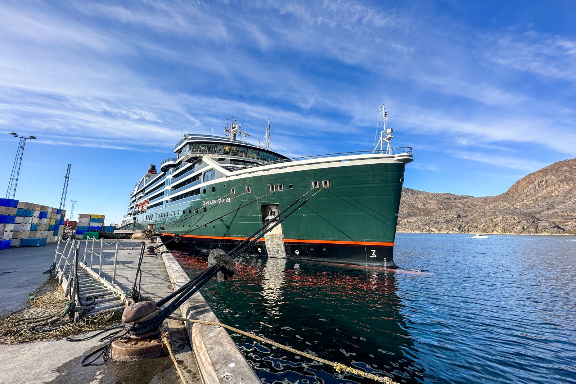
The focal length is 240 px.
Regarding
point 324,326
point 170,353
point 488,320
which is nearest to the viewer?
point 170,353

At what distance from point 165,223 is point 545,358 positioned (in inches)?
1378

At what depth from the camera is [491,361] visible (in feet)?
18.9

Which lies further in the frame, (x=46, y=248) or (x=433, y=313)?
(x=46, y=248)

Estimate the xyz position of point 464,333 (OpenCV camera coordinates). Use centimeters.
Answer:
(544, 436, 722)

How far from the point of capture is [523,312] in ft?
31.3

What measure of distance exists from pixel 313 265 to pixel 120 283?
11.4 m

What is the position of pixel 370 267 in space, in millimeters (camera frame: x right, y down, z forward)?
(5589, 5161, 15969)

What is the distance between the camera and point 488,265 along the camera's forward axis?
2317 centimetres

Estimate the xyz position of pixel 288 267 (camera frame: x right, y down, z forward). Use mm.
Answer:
(60, 5034, 15648)

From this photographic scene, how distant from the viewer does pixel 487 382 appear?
500cm

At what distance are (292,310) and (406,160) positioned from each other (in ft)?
37.3

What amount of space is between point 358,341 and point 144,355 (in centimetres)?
517

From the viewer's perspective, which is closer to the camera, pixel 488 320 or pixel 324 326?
pixel 324 326

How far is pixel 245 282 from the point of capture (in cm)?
1216

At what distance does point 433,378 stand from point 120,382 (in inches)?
231

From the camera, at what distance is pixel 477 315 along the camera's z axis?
29.2 ft

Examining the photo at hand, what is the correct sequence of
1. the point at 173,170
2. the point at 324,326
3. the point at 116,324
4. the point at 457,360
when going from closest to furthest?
the point at 116,324
the point at 457,360
the point at 324,326
the point at 173,170

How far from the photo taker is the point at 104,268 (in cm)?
1037

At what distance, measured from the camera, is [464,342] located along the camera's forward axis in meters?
6.64

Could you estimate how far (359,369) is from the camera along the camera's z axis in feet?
16.7

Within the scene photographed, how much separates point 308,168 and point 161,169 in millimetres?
30170

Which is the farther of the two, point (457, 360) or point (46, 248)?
point (46, 248)
